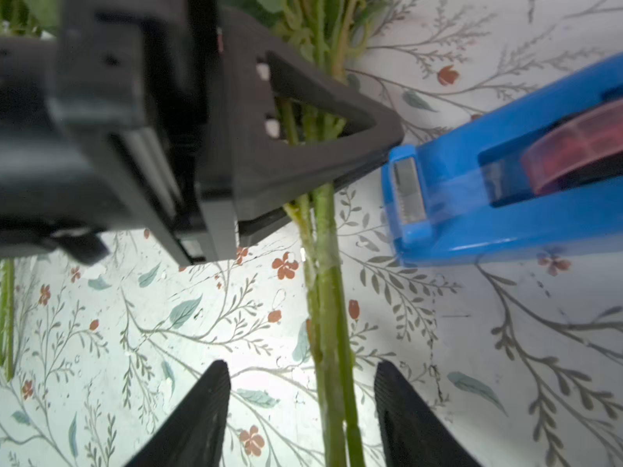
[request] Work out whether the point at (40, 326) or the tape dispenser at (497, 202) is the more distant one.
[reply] the point at (40, 326)
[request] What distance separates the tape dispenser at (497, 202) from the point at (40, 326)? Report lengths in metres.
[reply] 0.368 m
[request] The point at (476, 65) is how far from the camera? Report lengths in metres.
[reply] 0.147 m
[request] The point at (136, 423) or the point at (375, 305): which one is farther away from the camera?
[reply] the point at (136, 423)
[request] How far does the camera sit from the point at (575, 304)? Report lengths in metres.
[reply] 0.118 m
